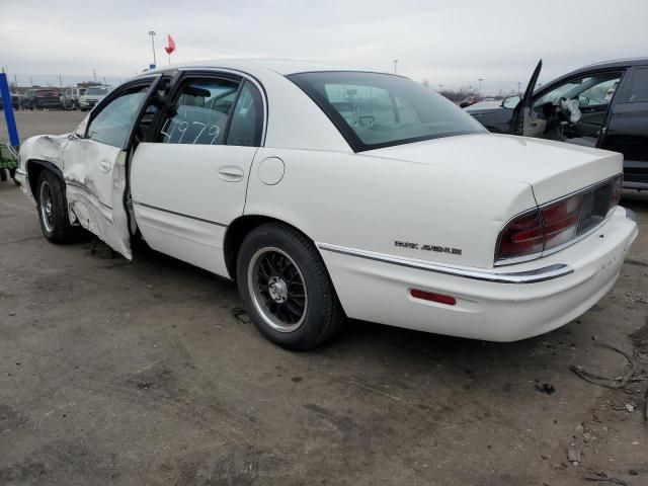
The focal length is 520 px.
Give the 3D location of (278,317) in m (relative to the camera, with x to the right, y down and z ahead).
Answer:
(-0.27, 0.44, 3.10)

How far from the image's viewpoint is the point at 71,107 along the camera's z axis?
107ft

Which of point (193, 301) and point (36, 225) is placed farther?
point (36, 225)

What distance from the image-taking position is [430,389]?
8.61 ft

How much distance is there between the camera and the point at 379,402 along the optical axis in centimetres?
251

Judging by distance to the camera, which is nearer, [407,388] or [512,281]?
[512,281]

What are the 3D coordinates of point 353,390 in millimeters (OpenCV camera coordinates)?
(149, 736, 2617)

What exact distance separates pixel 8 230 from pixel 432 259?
508 cm

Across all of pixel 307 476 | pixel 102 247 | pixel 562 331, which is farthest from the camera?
pixel 102 247

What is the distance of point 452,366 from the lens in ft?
9.32

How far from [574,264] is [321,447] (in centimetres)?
137

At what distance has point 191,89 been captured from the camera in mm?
3465

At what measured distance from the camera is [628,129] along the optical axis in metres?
5.65

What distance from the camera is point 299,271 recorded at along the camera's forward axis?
275 centimetres

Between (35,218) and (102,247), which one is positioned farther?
(35,218)

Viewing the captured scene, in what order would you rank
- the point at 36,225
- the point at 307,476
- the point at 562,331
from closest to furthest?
1. the point at 307,476
2. the point at 562,331
3. the point at 36,225

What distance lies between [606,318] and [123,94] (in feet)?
12.7

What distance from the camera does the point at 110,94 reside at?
4.24 meters

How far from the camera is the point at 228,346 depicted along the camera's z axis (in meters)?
3.07

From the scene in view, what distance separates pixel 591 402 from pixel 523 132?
3582 mm

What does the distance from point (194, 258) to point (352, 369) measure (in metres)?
1.29

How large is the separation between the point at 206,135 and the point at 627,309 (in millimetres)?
2958

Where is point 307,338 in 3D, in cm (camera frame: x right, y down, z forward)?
(-9, 52, 286)
